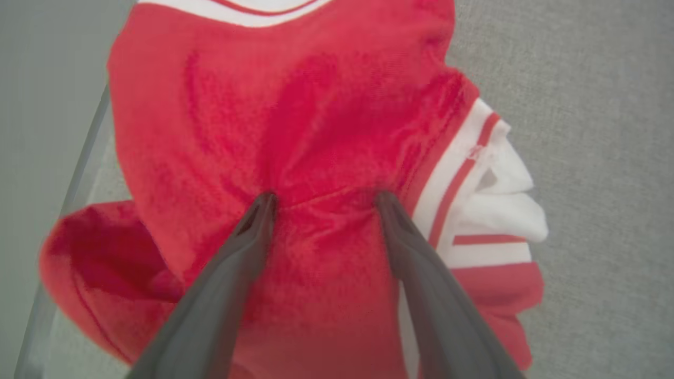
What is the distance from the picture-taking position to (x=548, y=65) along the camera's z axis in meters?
0.127

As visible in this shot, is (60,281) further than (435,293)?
Yes

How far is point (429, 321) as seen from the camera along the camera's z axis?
0.061m

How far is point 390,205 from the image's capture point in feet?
0.315

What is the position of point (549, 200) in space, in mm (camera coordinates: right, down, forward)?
(103, 9, 120)

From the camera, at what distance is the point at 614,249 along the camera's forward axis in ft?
0.379

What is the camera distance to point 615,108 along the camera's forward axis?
123 mm

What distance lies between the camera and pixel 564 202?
0.119 meters

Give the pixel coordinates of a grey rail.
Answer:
(79, 168)

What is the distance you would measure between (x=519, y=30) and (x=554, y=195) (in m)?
0.088

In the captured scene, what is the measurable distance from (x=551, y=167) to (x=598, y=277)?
0.057 m

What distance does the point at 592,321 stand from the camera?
0.372ft

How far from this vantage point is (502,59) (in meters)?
0.129

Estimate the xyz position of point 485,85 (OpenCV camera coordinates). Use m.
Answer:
(0.076, -0.049, 0.127)

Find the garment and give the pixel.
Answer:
(326, 105)

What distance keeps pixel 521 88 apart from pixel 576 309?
11.1 cm

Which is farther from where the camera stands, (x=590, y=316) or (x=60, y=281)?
(x=590, y=316)

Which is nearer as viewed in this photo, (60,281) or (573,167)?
(60,281)

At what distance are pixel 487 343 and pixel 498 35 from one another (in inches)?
5.76
